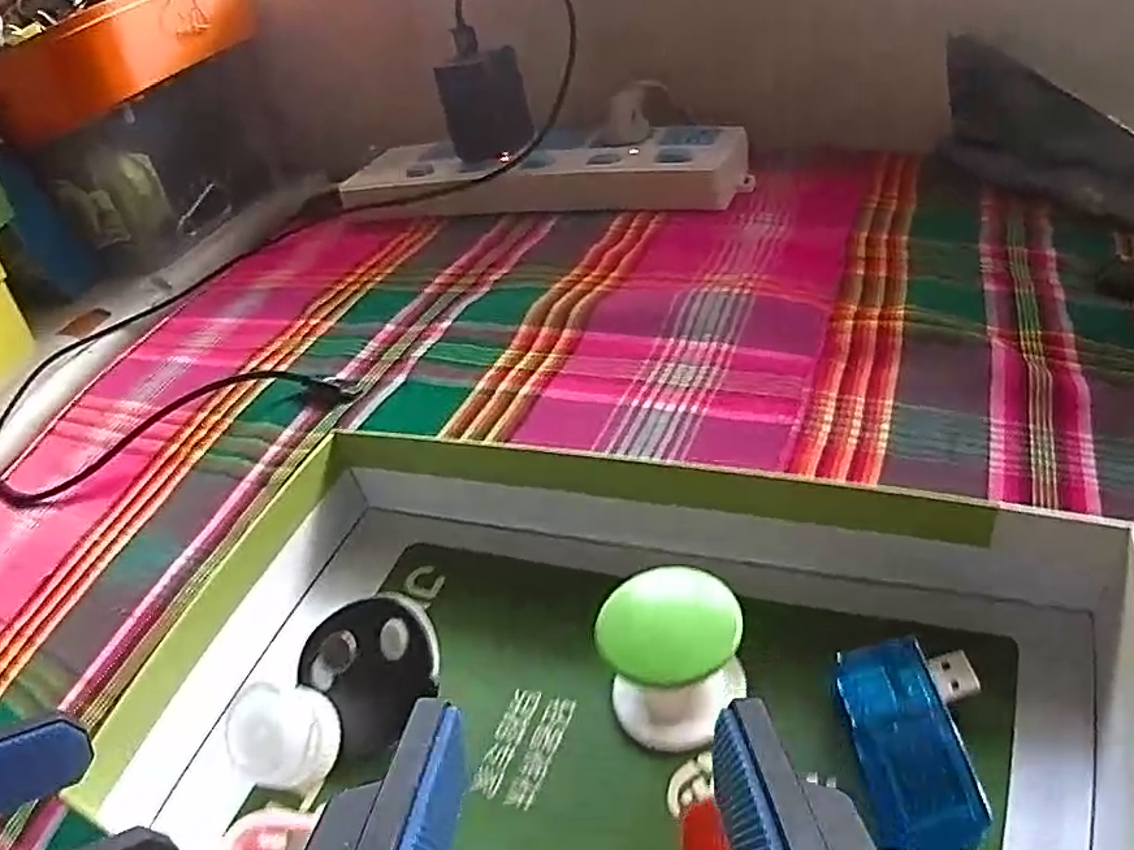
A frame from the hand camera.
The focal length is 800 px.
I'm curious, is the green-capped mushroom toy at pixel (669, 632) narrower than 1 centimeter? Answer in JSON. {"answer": false}
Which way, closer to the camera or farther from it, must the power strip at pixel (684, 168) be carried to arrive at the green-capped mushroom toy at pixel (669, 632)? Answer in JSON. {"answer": "closer"}
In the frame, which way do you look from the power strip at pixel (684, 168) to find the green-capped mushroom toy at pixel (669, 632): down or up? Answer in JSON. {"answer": "down"}
